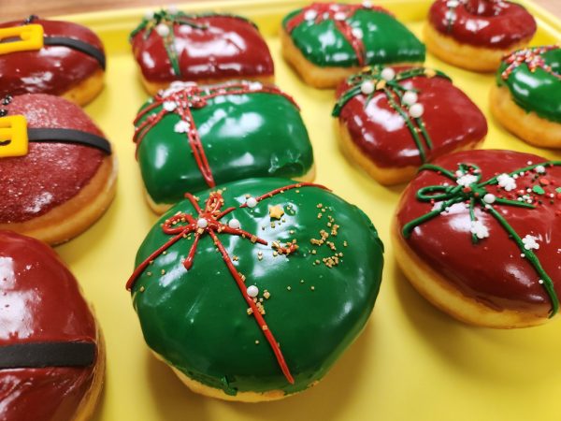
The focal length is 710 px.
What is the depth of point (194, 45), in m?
0.348
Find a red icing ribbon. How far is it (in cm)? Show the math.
Pixel: (212, 229)
Opposite edges: (186, 194), (293, 383)
Size in the image = √((293 - 186)² + (383 - 194)²) = 217 px
Real size ≈ 8.1 cm
Distance = focal length × real size / size in the image = 710 × 8.1 / 217 = 26.5 cm
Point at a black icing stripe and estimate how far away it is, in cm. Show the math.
Pixel: (68, 137)
Opposite edges: (27, 132), (110, 144)
Size in the image = √((110 - 27)² + (144 - 132)²) = 84 px
Real size ≈ 3.5 cm
Distance = focal length × real size / size in the image = 710 × 3.5 / 84 = 29.6 cm
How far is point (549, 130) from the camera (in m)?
0.337
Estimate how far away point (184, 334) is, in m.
0.245
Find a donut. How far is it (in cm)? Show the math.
Pixel: (256, 286)
Opposite edges: (142, 327), (381, 243)
Size in the image = √((381 - 142)² + (327 - 243)²) = 253 px
Real size ≈ 9.0 cm
Distance = focal length × real size / size in the image = 710 × 9.0 / 253 = 25.3 cm
